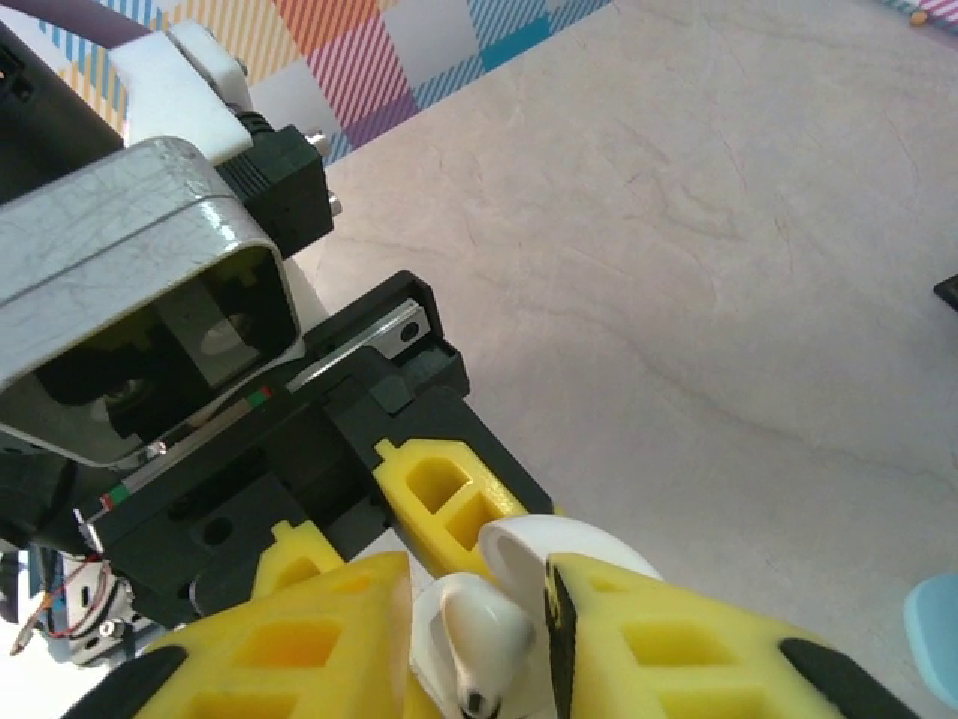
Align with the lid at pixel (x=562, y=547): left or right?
Right
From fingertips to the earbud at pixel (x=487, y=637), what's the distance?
0.8 cm
